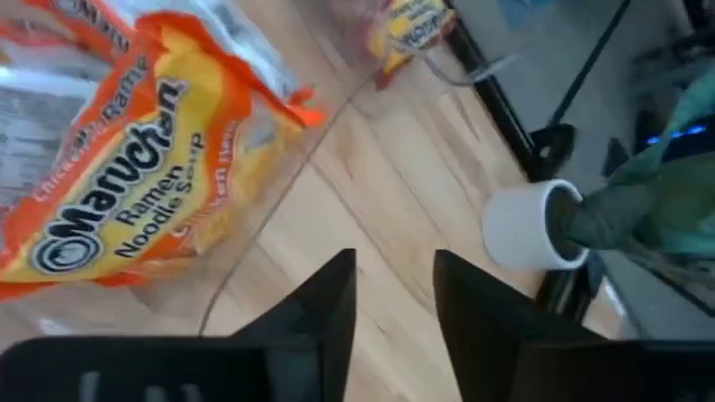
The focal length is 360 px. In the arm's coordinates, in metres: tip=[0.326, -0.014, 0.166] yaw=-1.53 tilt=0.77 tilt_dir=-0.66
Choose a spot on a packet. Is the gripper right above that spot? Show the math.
Packet: pixel (110, 228)
Where the gripper would land: (238, 269)
Offset right in the image ≈ -0.076 m
Offset up in the image ≈ 0.016 m
Image right, in the arm's axes = (cos(yaw), sin(yaw)) = (cos(-1.53), sin(-1.53)) = (0.041, -0.999)
Image up, in the arm's axes = (-sin(yaw), cos(yaw)) = (0.999, 0.041)
Move = offset right × image right + offset up × image up = -0.076 × (0.041, -0.999) + 0.016 × (0.999, 0.041) = (0.013, 0.077) m
New position = tip + move = (0.326, -0.014) + (0.013, 0.077) = (0.339, 0.063) m
Distance to move = √(0.013² + 0.077²) = 0.078 m
Lined up (within 0.02 m)? 0.078 ≥ 0.02, so no
